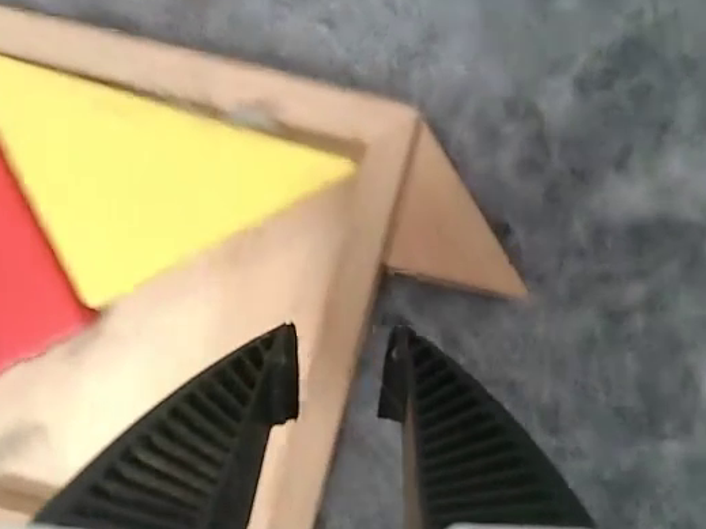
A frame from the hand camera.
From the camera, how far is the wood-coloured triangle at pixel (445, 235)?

Somewhere near 6in.

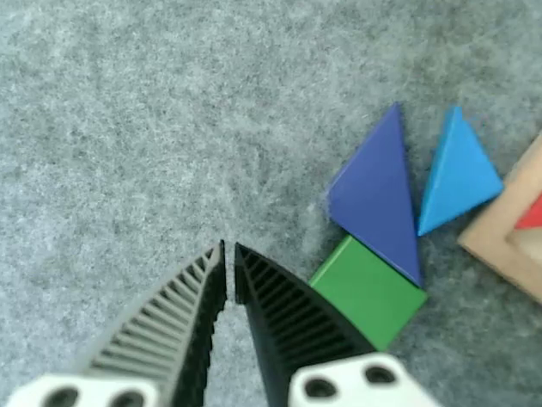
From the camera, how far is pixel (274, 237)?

Somewhere near 6in.

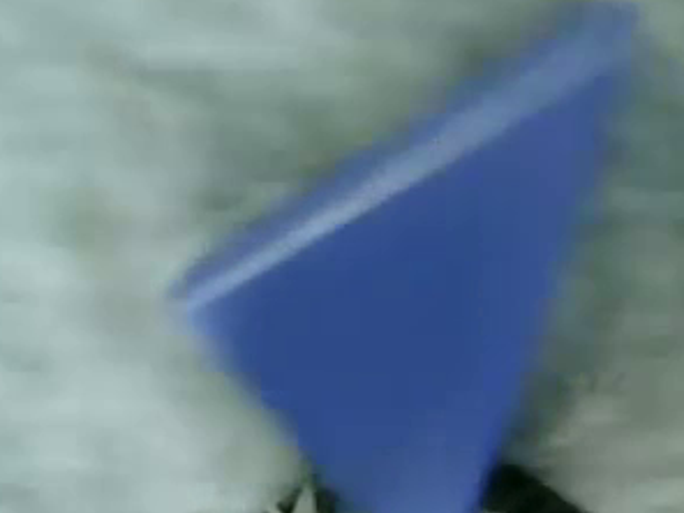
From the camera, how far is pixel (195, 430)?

Somewhere near 5in.

